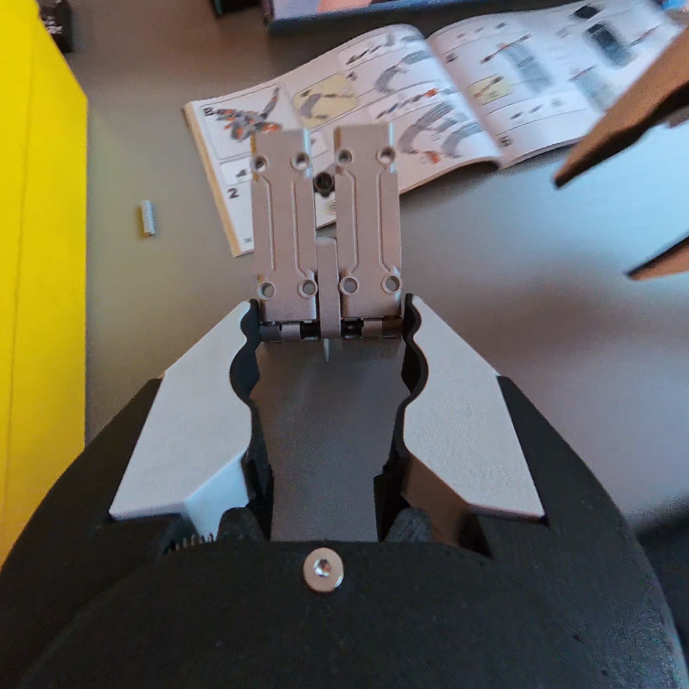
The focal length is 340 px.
Ranking the grey bench at pixel (155, 320) and the point at (138, 36) by distance from the camera, which comes out farther?
A: the point at (138, 36)
B: the grey bench at pixel (155, 320)
Answer: A: the point at (138, 36)
Judging from the image, how far is the grey bench at pixel (155, 320) from the open instruction booklet at pixel (433, 99)?
A: 28 mm
B: 55 mm
C: 110 mm
D: 217 mm
Answer: D: 217 mm
Is it the point at (656, 684) or the open instruction booklet at pixel (433, 99) that's closer to the camera?
A: the point at (656, 684)
B: the open instruction booklet at pixel (433, 99)
Answer: A: the point at (656, 684)
How far away does the point at (35, 352) sit from the point where this was shot?
A: 138 mm
B: 251 mm
Answer: A: 138 mm
Kindly provide the distance between the point at (664, 4) and the point at (611, 196).
A: 136 mm
B: 192 mm
C: 271 mm
Answer: B: 192 mm
How far is the point at (611, 196) from where the picture was taken?
A: 350 mm
B: 219 mm
C: 137 mm
Answer: B: 219 mm
In terms of depth, which comes first from the camera: the point at (224, 323) or the point at (205, 86)?
A: the point at (224, 323)
B: the point at (205, 86)
Answer: A: the point at (224, 323)
